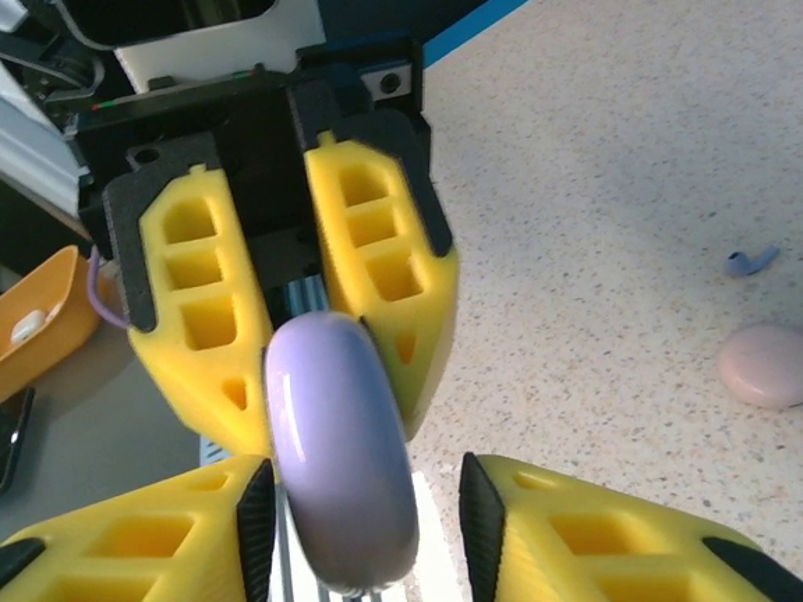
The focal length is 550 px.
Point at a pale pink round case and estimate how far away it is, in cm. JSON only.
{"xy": [761, 364], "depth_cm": 29.4}
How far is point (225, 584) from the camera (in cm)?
6.5
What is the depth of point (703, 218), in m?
0.381
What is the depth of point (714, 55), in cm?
45.5
